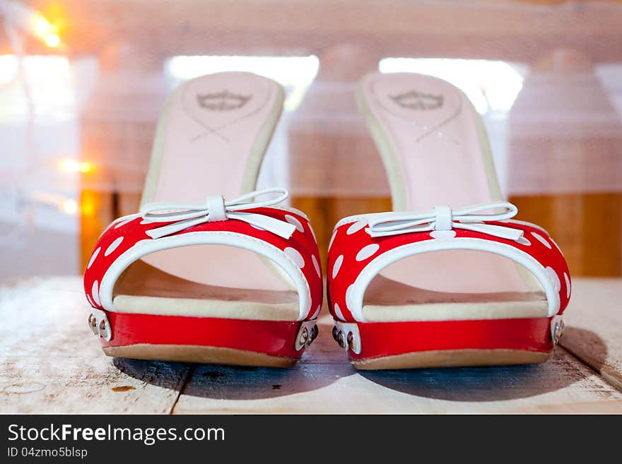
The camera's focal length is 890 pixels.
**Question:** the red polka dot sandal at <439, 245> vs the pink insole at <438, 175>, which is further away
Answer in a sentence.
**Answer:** Comparing the red polka dot sandal at <439, 245> with the pink insole at <438, 175>, the object at greater depth is the pink insole.

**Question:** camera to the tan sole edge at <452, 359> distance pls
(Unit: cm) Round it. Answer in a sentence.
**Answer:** From the lens, the tan sole edge at <452, 359> is about 33 cm away.

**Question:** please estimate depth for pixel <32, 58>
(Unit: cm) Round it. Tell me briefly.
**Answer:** The range from the camera to pixel <32, 58> is 64 cm.

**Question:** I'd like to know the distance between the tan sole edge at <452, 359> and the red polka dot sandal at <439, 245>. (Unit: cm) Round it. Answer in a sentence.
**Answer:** The estimated distance from the red polka dot sandal at <439, 245> to the tan sole edge at <452, 359> is 5 cm.

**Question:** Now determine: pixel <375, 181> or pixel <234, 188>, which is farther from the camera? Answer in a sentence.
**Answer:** Comparing how far pixel <375, 181> and pixel <234, 188> are from the camera, the farther is pixel <375, 181>.

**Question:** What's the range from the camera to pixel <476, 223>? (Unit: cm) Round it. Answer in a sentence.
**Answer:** By my estimate, pixel <476, 223> is 37 cm from the camera.

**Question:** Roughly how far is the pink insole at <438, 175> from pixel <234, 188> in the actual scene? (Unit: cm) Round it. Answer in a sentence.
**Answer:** The segment joining the pink insole at <438, 175> and pixel <234, 188> has a length of 11 cm.

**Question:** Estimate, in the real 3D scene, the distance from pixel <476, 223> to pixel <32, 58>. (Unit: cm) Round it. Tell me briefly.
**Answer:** Going straight from pixel <476, 223> to pixel <32, 58> covers 40 cm.

